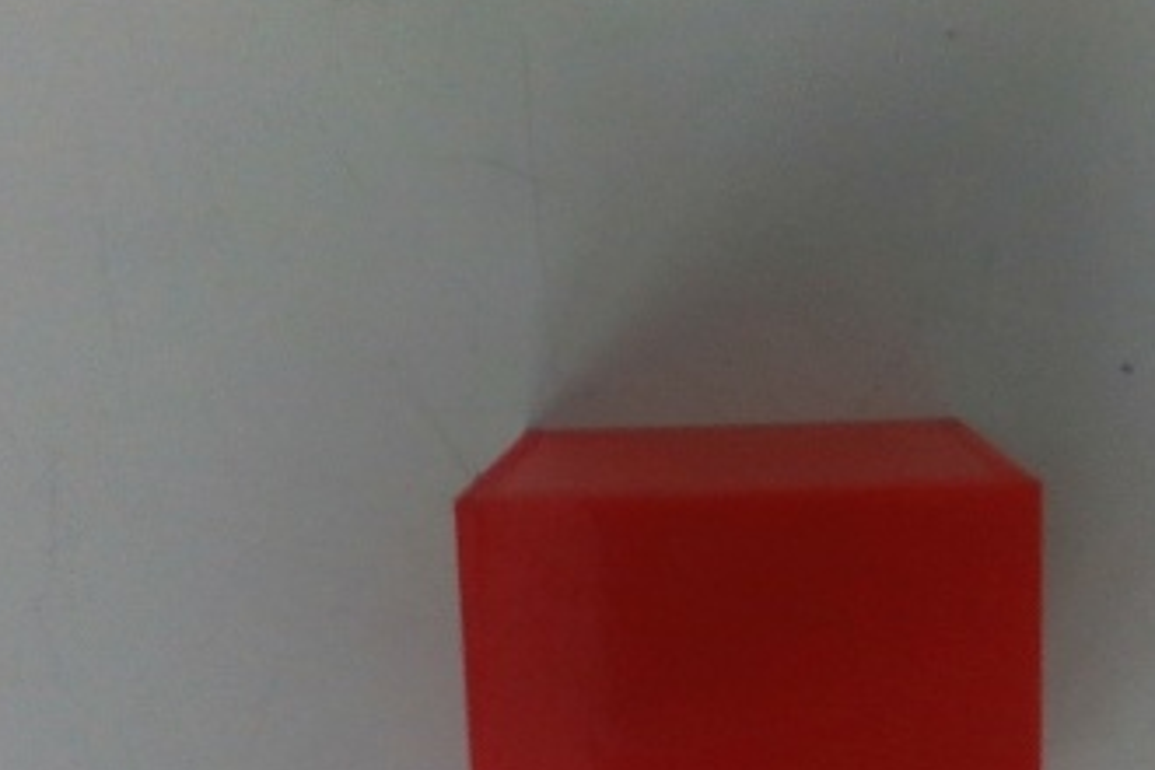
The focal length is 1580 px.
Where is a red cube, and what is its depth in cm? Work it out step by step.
Location: (757, 736)
Opposite edges: (471, 753), (1041, 720)
Size in the image = √((1041 - 471)² + (753 - 720)²) = 571 px
Real size ≈ 4.7 cm
Depth = focal length × real size / size in the image = 1580 × 4.7 / 571 = 13.0 cm
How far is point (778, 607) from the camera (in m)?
0.13
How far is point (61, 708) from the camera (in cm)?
17.7
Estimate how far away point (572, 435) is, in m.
0.17
